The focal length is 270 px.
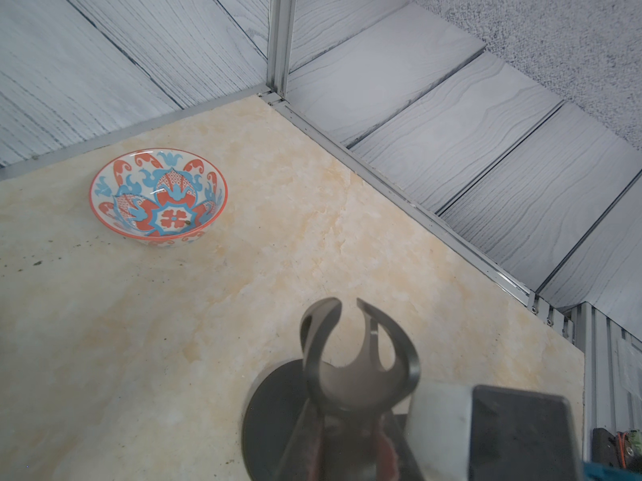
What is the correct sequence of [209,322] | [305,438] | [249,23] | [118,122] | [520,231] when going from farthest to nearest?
[249,23] → [520,231] → [118,122] → [209,322] → [305,438]

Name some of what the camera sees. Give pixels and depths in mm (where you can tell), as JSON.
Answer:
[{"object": "black U-shaped microphone clip", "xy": [357, 366]}, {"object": "red-and-blue patterned bowl", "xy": [158, 199], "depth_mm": 333}]

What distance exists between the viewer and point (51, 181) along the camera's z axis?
1.094 feet

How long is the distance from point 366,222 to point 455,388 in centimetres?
34.1

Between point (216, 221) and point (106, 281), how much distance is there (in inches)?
4.81

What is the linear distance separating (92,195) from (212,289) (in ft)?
0.446

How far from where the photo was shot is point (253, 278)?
32.0cm

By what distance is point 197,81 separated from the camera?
47.4 cm

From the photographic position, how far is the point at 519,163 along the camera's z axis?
0.402 metres

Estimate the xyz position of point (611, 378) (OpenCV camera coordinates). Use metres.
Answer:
(0.422, 0.187, 0.351)

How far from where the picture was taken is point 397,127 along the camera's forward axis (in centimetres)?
48.7

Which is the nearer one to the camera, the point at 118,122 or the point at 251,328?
the point at 251,328

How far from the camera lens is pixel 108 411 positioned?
0.750 ft

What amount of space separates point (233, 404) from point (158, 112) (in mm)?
418

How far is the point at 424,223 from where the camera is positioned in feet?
1.503

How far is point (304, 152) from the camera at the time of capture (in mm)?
468

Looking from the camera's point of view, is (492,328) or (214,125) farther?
(214,125)

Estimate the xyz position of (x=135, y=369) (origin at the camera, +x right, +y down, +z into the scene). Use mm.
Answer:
(-165, 109, 248)
